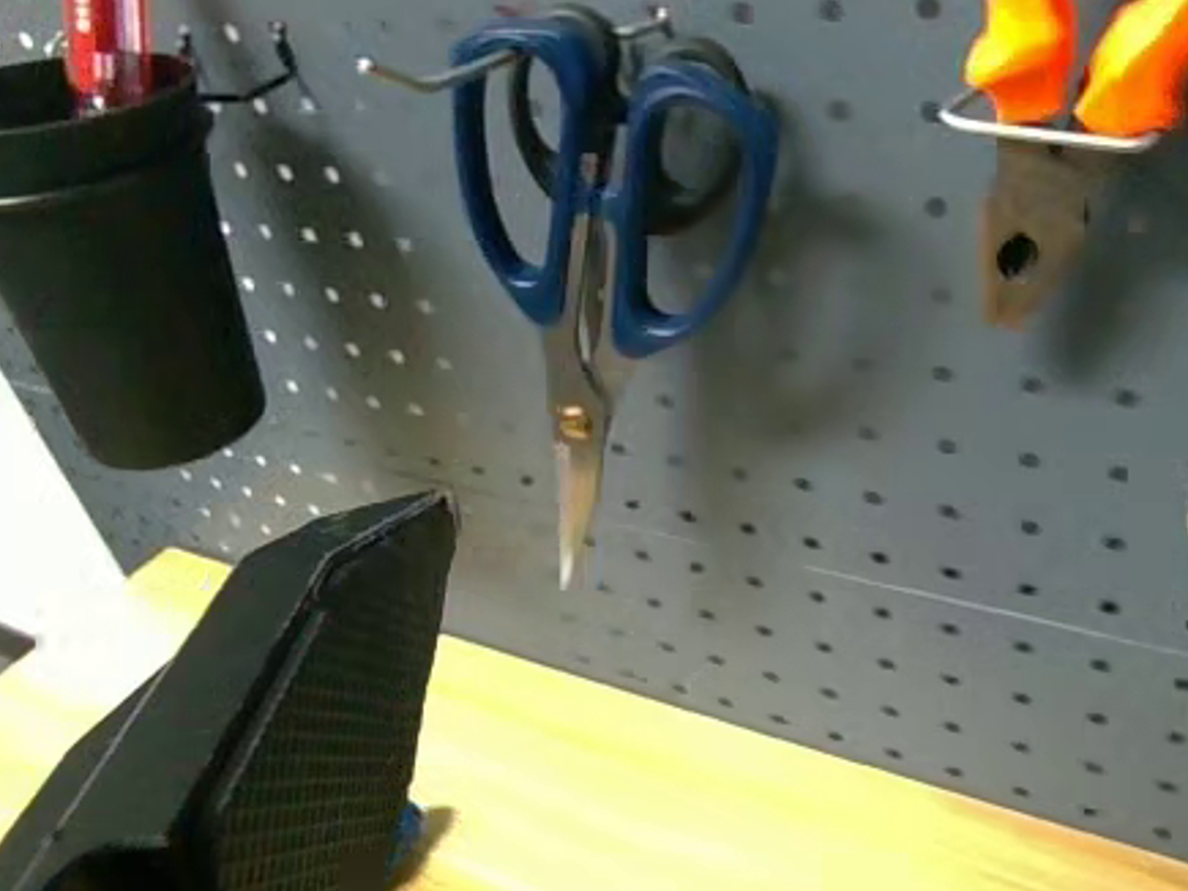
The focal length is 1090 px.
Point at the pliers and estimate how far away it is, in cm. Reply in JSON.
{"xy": [1151, 47], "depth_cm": 20.6}
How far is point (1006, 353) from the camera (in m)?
0.295
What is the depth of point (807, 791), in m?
0.399
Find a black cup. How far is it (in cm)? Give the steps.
Pixel: (88, 214)
Edge pixels: (29, 63), (159, 466)
Size in the image = sqrt((159 - 29)**2 + (466 - 63)**2) = 423 px
Physical size ~ 12.8 cm
Depth = focal length * physical size / size in the image = 1090 * 12.8 / 423 = 33.0 cm
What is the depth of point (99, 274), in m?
0.314
